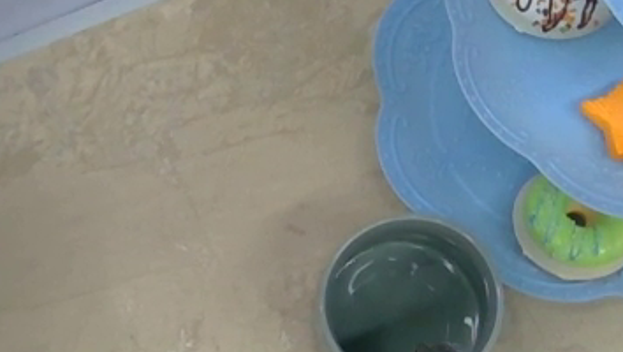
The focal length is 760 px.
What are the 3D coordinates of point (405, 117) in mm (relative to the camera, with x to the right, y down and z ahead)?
(57, -35, 480)

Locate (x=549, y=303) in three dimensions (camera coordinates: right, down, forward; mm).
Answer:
(140, 76, 458)

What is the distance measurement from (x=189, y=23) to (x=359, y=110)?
13.3 centimetres

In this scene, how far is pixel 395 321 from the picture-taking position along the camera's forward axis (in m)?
0.446

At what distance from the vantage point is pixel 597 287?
441mm

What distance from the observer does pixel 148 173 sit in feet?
1.618

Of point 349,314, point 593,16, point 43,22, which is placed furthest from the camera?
point 43,22

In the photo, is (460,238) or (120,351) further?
(120,351)

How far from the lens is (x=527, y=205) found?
0.445 metres

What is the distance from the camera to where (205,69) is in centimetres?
51.3

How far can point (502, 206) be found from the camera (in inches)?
18.27

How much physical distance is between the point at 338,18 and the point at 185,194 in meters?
0.156

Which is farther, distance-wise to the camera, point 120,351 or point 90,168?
point 90,168

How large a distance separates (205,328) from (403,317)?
0.122 meters

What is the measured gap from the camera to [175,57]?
0.517 m

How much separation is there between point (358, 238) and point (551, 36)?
135 mm

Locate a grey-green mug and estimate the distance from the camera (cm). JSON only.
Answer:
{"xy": [405, 307], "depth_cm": 44.8}

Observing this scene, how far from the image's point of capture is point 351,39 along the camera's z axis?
0.514m
